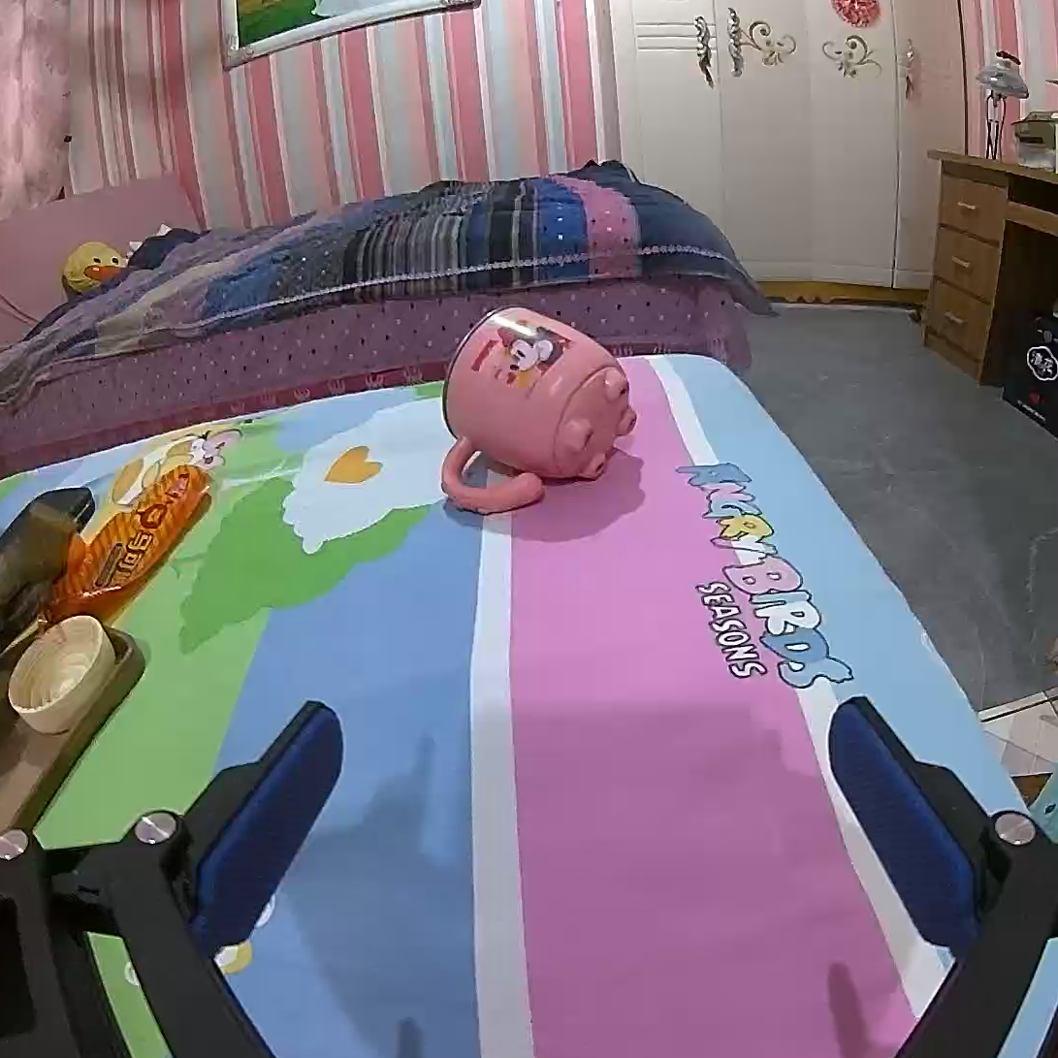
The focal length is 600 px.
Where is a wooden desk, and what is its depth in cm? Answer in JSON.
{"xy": [997, 249], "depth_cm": 134.8}
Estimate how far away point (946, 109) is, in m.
1.75
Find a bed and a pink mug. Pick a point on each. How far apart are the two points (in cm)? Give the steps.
Bed: at (348, 278), depth ≈ 94.0 cm
Pink mug: at (540, 404), depth ≈ 26.1 cm
Difference in the image plane ≈ 55.3 cm
Depth difference = 94.0 - 26.1 = 67.9 cm
Straight-line distance = √(difference in the image plane² + depth difference²) = √(55.3² + 67.9²) = 87.6 cm
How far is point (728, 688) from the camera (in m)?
0.19
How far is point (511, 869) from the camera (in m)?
0.14
